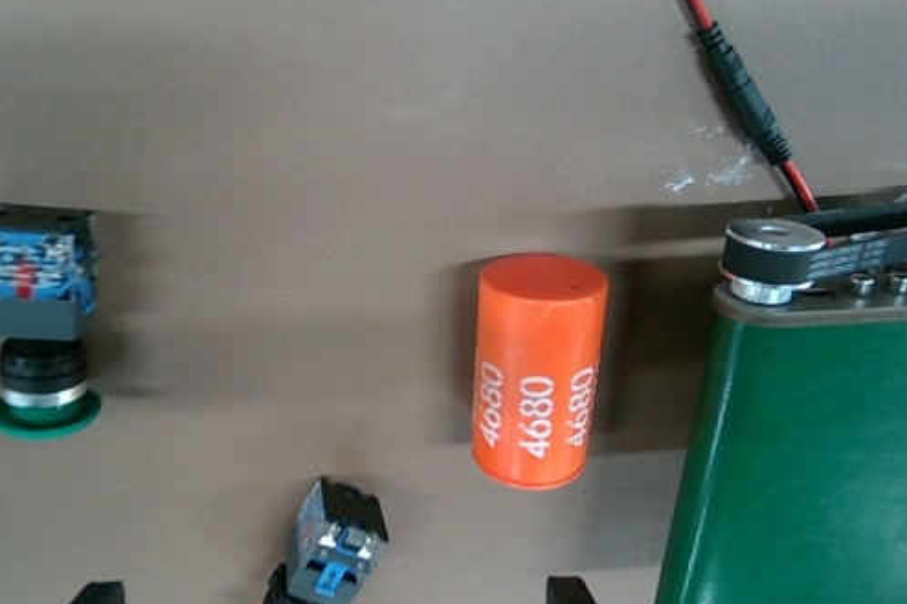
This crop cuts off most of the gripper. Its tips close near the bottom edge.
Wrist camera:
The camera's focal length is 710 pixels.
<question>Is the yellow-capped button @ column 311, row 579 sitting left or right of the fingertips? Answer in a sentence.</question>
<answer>For the yellow-capped button @ column 311, row 579, it's left.</answer>
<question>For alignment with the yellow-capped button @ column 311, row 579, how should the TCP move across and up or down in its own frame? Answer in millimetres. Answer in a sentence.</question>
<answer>It's 21 millimetres to the left and 53 millimetres down in the gripper's frame.</answer>
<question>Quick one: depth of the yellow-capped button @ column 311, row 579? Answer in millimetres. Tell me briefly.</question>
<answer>Around 292 millimetres.</answer>
